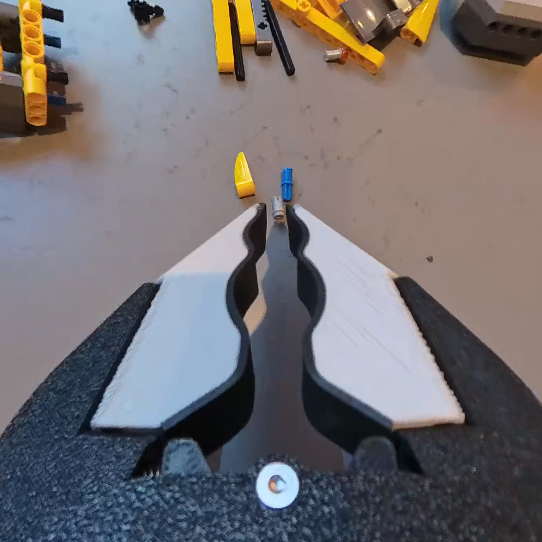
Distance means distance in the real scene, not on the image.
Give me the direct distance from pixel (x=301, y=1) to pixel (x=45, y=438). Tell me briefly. It's about 8.5 inches.
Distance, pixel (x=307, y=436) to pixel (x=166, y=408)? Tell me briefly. 4.2 inches
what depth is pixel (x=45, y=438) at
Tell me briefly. 2.5 inches from the camera.
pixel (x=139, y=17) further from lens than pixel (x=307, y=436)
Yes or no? Yes
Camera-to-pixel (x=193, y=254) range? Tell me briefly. The depth is 4.2 inches.
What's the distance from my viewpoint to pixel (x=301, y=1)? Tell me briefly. Roughly 7.4 inches from the viewpoint.
